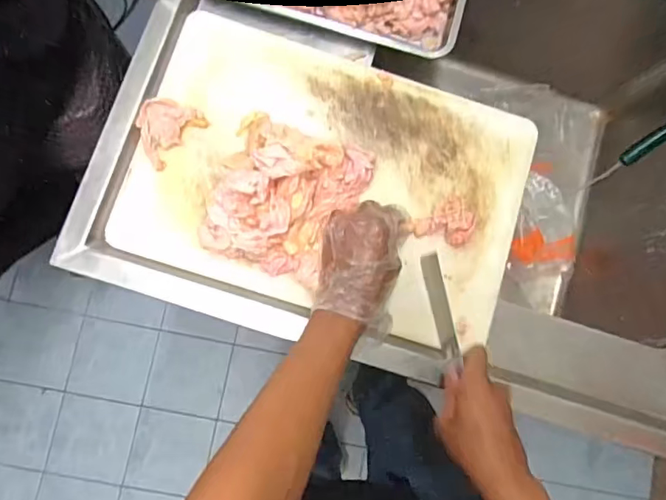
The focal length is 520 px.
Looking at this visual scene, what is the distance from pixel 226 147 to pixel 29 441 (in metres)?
1.109

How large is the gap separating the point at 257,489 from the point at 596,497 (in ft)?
4.550

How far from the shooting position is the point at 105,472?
1298mm

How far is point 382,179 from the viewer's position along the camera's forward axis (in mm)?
618

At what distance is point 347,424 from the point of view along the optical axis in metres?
1.333

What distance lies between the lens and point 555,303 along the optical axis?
0.912 meters

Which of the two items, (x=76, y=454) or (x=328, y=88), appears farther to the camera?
(x=76, y=454)

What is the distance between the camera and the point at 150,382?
1.330 meters

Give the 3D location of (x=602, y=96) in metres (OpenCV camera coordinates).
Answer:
(0.486, -0.278, 0.939)

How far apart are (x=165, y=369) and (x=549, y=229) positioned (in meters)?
0.984

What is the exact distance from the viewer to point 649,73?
84.3 centimetres

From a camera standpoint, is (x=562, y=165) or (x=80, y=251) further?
(x=562, y=165)

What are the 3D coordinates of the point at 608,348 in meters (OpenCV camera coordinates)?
(0.333, 0.119, 0.628)

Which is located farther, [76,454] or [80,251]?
[76,454]

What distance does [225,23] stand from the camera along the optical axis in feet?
2.037

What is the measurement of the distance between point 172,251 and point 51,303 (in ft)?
2.990

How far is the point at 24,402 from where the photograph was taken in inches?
51.06

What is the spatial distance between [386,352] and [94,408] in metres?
1.023

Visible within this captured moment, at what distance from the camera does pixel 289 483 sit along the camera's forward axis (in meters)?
0.367

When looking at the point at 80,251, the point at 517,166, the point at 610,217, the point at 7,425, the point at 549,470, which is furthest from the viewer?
the point at 549,470

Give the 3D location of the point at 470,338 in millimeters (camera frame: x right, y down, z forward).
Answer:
(156, 100, 587)

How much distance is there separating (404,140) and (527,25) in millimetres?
424

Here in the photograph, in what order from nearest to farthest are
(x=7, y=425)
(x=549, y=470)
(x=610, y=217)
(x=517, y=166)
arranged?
(x=517, y=166), (x=610, y=217), (x=7, y=425), (x=549, y=470)
